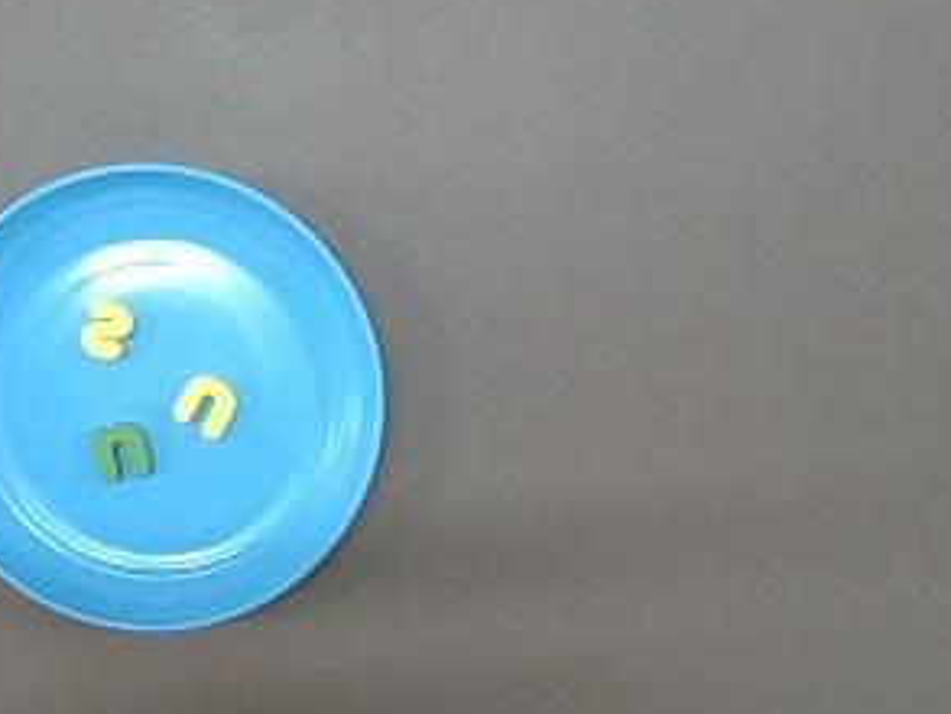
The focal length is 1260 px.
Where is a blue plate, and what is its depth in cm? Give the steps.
Pixel: (144, 391)
Opposite edges: (147, 163), (147, 627)
Apparent size = 627 - 163 = 464 px
Actual size: about 19.6 cm
Depth = focal length * actual size / apparent size = 1260 * 19.6 / 464 = 53.2 cm
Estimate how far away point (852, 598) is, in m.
0.56
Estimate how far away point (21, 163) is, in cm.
53.9
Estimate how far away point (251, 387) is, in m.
0.55
